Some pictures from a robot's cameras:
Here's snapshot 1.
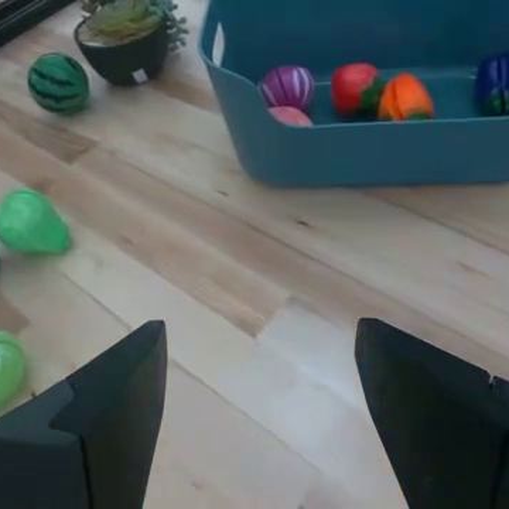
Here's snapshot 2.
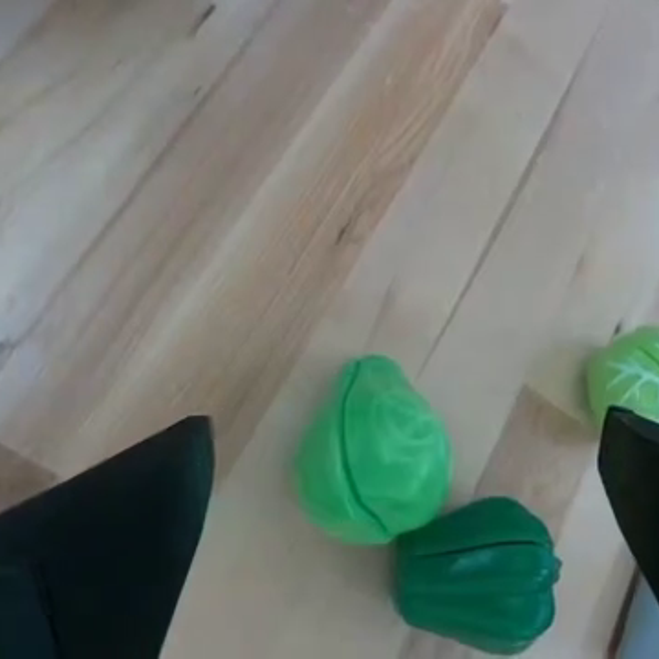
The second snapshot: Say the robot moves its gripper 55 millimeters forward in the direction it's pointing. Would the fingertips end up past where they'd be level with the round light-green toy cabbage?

Nope.

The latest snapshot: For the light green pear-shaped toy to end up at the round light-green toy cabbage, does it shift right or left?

Right.

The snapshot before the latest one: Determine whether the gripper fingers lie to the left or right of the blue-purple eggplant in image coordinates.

Left.

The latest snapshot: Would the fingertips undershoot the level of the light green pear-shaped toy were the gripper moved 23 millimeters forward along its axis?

Yep.

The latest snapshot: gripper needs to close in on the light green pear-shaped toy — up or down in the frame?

Down.

